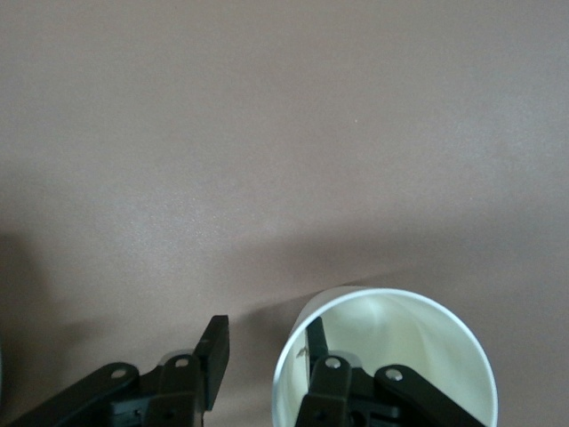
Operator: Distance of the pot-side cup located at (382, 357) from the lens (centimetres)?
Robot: 19.4 cm
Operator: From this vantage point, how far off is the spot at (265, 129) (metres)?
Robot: 0.209 m
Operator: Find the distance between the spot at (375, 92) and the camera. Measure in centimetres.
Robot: 21.1 cm
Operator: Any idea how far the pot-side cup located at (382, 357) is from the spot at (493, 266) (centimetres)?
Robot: 8.5 cm
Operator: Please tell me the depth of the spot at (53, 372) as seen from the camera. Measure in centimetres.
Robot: 19.9 cm
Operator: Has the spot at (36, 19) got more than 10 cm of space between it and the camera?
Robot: yes
